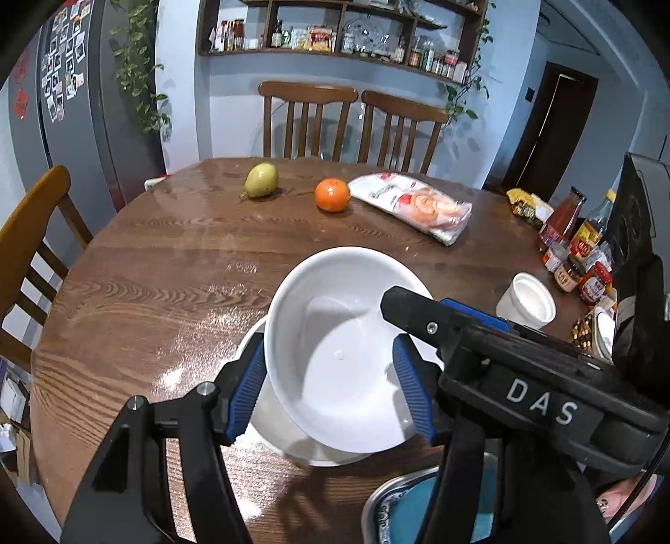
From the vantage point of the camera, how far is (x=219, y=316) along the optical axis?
0.252 meters

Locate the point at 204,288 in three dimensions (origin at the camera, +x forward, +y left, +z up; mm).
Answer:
(272, 155, -18)

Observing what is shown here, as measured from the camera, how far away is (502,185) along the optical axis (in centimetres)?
281.7

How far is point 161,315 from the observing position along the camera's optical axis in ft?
0.776

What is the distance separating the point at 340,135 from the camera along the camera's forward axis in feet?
3.297

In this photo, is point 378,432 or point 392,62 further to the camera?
point 392,62

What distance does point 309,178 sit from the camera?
1.580ft

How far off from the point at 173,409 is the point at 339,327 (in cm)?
11.8

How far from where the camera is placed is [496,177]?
274.8cm

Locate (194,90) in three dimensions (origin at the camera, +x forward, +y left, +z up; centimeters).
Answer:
(80.4, 63.8, 82.3)

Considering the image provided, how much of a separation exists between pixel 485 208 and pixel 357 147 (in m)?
0.856

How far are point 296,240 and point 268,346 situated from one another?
0.841ft

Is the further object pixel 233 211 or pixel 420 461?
pixel 233 211

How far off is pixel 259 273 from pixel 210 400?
24.1 cm

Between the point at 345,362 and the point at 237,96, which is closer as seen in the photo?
the point at 345,362

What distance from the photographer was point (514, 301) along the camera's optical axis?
10.29 inches

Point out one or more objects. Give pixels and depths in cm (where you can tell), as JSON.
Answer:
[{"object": "desk", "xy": [147, 272], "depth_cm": 27.1}, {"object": "blue-patterned plate", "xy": [402, 498]}, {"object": "white bowl", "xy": [335, 318], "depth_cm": 16.8}]

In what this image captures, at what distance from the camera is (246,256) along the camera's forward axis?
0.317 metres
